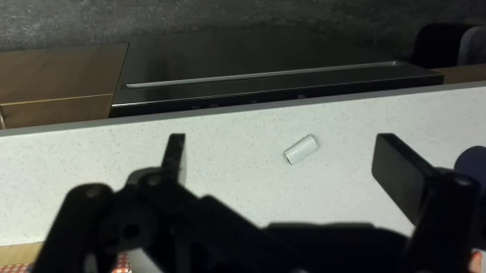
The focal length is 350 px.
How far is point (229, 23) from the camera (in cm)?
132.9
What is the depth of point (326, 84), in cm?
60.3
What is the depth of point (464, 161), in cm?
61.5
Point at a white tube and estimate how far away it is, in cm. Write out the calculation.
Pixel: (301, 150)
Edge pixels: (287, 158), (315, 140)
Span in pixels = √((315 - 287)² + (158 - 140)²) = 33 px
Physical span ≈ 5.2 cm
Depth = focal length × physical span / span in pixels = 350 × 5.2 / 33 = 55.2 cm
